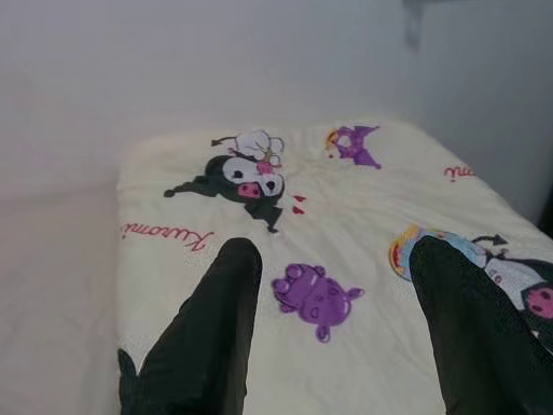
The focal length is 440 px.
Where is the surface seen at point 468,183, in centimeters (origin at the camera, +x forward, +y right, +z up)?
(76.3, 33.9, 4.2)

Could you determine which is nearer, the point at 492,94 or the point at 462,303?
the point at 462,303

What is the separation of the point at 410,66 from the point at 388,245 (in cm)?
43.9

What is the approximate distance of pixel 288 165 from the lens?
2.724 ft

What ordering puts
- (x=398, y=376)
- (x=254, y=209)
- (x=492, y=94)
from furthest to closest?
(x=492, y=94), (x=254, y=209), (x=398, y=376)

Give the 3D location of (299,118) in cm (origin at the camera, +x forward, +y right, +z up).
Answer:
(90.2, 4.7, 18.3)

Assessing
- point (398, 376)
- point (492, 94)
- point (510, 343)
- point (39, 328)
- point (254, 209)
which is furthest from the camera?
point (492, 94)

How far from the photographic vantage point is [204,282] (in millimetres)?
87

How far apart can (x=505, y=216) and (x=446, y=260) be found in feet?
2.24

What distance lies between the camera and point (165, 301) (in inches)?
22.17

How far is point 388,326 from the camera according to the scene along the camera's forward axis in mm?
526

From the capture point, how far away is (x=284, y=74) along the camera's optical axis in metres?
0.85

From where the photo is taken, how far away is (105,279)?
67.1cm

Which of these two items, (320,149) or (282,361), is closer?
(282,361)

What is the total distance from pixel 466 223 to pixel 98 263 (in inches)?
22.99

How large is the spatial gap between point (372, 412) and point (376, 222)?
32.4 centimetres

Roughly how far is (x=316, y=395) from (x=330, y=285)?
0.529 ft

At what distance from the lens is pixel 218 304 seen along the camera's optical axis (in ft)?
0.25

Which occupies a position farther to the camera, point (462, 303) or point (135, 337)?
point (135, 337)

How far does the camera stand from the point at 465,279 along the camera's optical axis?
0.08 metres

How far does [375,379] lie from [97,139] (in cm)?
65.5

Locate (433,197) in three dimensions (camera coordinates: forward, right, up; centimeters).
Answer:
(74.2, 27.0, 1.6)

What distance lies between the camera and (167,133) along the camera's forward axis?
857 mm
